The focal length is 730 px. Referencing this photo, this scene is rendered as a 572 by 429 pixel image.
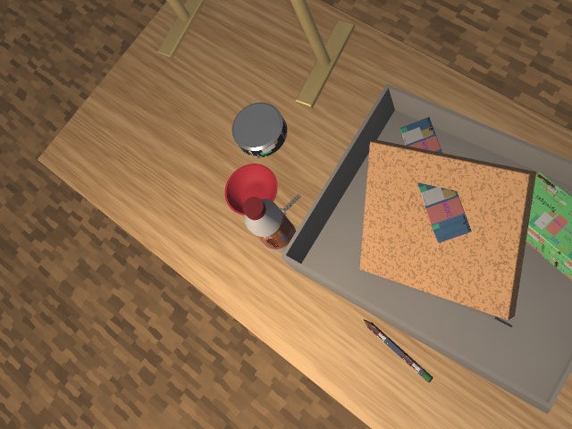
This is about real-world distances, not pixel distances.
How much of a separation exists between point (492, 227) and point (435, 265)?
0.330 ft

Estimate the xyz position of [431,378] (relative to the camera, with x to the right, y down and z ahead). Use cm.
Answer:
(19.6, 22.1, 98.4)

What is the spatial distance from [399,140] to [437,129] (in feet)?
0.19

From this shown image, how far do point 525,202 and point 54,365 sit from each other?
142.8 cm

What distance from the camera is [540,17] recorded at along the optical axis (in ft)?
6.08

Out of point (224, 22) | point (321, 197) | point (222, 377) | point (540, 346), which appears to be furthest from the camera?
point (222, 377)

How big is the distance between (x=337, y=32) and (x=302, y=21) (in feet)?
0.48

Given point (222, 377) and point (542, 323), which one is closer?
point (542, 323)

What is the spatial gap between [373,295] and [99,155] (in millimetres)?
544

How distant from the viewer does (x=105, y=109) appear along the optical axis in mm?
1294

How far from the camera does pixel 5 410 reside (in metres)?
1.90

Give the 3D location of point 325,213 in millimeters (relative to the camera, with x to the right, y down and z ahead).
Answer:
(59, -2, 1086)

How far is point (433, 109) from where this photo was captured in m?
1.05

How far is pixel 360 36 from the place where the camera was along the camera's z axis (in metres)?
1.20

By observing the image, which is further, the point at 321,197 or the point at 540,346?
the point at 321,197

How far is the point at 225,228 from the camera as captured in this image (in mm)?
1152

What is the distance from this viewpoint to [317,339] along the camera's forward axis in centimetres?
105.4

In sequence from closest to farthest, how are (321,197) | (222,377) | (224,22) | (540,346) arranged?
(540,346)
(321,197)
(224,22)
(222,377)

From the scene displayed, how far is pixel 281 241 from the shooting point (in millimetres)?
1077

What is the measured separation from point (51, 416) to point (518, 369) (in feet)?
4.31

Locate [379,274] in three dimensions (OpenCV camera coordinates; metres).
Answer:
(0.132, 0.085, 1.029)

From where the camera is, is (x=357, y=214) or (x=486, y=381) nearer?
(x=486, y=381)

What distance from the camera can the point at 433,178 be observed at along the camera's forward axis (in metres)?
0.94
